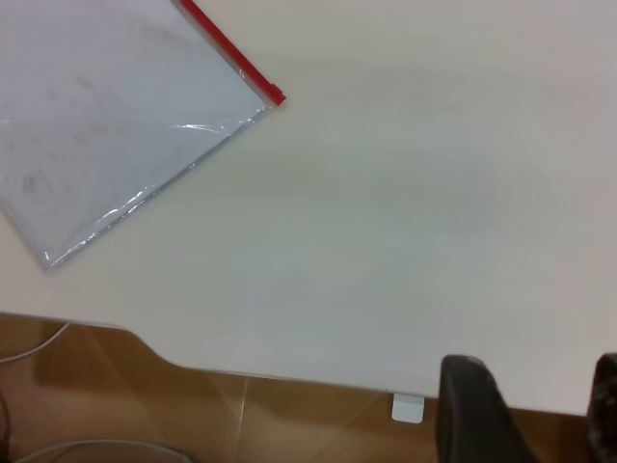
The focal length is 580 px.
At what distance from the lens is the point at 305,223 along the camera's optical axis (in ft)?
1.55

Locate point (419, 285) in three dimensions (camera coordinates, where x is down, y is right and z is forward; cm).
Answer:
(3.8, 9.0, 45.4)

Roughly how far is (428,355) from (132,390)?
992 mm

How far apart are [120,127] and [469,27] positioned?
12.35 inches

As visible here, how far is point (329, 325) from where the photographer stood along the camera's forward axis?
0.45 m

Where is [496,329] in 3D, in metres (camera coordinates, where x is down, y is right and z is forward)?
(0.070, 0.146, 0.444)

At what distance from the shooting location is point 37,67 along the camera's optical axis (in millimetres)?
513

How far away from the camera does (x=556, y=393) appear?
43.0cm

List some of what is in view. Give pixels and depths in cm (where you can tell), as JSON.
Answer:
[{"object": "small white bracket", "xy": [408, 407]}, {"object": "bag", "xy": [106, 126], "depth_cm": 49.7}]

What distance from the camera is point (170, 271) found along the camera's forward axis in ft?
1.52

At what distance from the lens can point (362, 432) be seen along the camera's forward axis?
123.3 centimetres

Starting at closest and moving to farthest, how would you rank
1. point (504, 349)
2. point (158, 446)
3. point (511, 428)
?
point (511, 428) → point (504, 349) → point (158, 446)

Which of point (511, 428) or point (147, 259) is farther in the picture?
point (147, 259)

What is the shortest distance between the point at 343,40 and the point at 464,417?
46.6 cm

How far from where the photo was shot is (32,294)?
462 mm

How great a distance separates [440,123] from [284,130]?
0.427 ft

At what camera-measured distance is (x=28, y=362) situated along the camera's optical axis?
1307 millimetres

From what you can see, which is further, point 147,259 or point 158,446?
point 158,446
